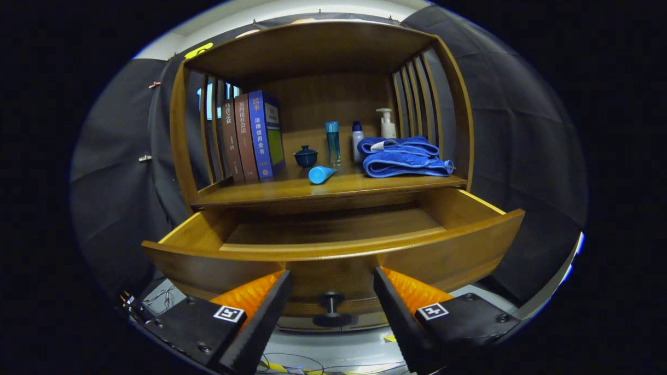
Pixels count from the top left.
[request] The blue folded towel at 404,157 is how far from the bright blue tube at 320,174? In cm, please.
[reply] ~15.5 centimetres.
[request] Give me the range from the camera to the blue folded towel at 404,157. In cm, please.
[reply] ~30.4 centimetres.
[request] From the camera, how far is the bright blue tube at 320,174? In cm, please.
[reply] ~31.5 centimetres.
